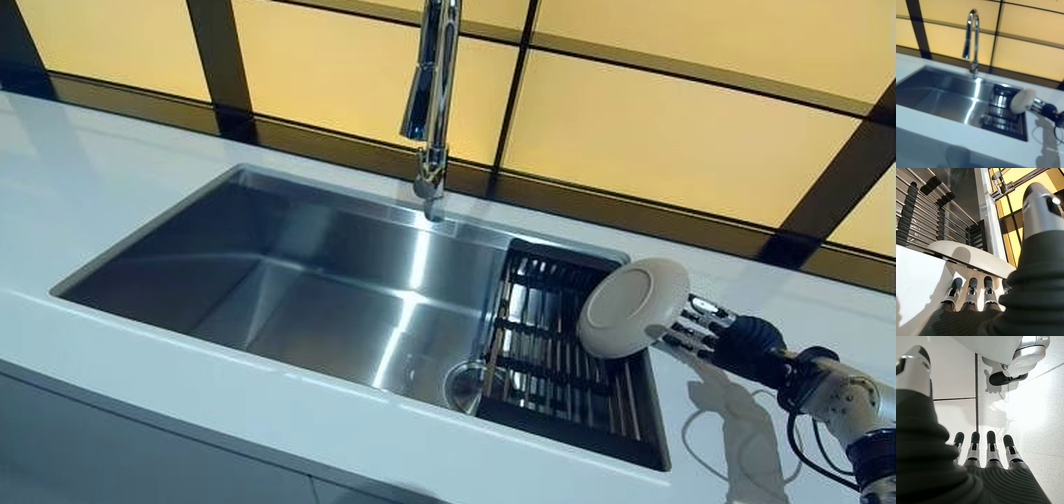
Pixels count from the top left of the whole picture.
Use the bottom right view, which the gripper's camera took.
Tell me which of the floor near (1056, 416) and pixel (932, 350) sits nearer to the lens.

pixel (932, 350)

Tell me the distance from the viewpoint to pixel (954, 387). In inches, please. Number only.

15.0

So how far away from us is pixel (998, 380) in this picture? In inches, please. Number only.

22.3

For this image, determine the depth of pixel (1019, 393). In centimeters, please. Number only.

58.3

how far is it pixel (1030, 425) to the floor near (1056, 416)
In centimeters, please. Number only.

12.5

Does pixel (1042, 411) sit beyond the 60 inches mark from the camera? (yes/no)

No

